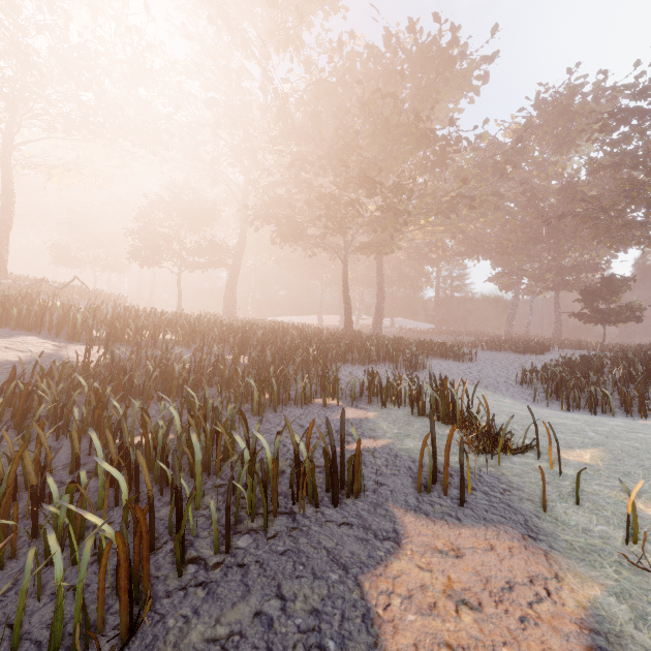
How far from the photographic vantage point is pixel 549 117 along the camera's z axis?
43.3 meters

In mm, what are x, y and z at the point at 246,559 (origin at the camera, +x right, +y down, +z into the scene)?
(-851, 2520, 3550)

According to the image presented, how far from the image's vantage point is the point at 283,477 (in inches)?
215

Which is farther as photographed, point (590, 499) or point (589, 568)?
point (590, 499)

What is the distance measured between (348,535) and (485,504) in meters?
2.08

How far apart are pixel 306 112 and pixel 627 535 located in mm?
35193

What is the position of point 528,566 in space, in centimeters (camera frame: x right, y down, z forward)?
(212, 252, 345)

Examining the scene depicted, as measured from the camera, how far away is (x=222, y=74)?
94.7 ft

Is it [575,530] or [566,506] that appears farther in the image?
[566,506]

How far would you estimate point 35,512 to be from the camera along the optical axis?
3825 millimetres

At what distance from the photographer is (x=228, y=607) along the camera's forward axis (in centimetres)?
295

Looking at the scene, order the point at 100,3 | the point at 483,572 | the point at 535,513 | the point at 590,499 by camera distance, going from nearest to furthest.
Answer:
1. the point at 483,572
2. the point at 535,513
3. the point at 590,499
4. the point at 100,3

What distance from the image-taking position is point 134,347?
13.3 meters

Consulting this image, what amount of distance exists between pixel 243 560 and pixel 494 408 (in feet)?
31.5

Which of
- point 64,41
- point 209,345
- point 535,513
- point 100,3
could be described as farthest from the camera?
point 100,3

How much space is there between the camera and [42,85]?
61.2ft

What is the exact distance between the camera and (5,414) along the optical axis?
7117mm

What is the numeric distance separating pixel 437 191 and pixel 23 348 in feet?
137

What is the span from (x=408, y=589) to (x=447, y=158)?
3683 centimetres

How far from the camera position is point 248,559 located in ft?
11.6

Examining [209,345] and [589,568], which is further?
[209,345]

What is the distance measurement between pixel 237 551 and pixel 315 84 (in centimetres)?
3404

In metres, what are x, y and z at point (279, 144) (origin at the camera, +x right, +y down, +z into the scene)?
(-4.02, -15.86, 28.94)
